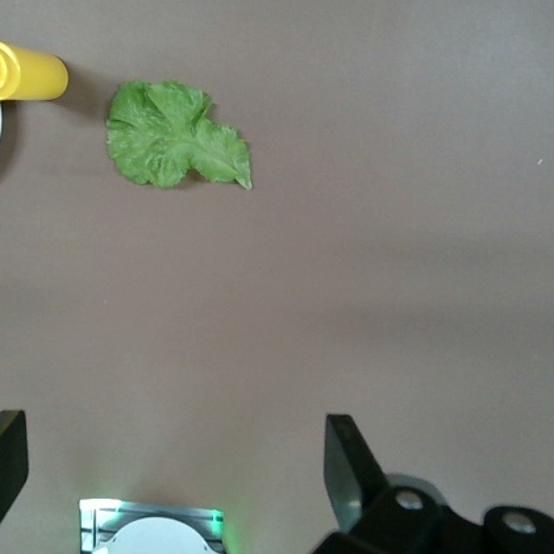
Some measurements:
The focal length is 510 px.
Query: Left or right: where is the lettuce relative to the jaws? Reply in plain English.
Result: From the hand's current position, the lettuce is to the left.
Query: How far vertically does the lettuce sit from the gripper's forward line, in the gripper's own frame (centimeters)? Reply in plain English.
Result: According to the wrist camera, the lettuce sits relative to the claw's center line at 12.5 centimeters up.
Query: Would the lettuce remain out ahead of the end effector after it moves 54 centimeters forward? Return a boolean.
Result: False
